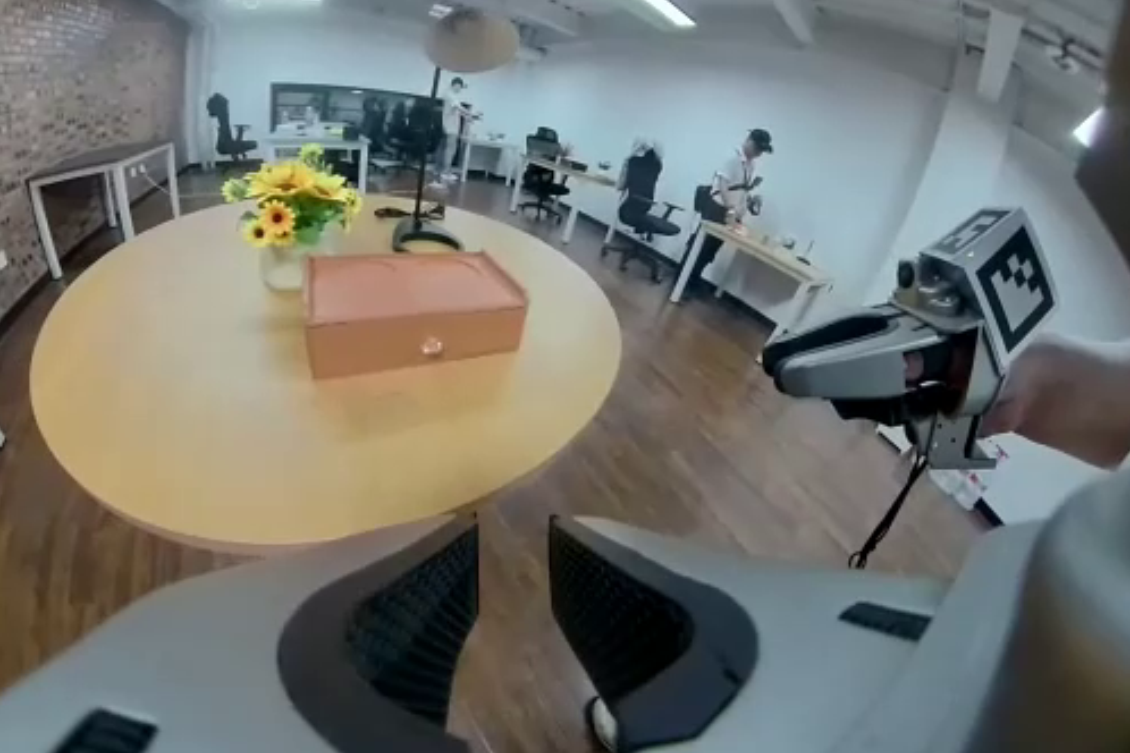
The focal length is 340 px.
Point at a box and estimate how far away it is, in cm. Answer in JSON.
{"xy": [411, 314], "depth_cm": 32.8}
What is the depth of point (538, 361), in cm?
42.6
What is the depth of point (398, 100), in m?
4.565
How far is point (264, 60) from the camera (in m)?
3.286
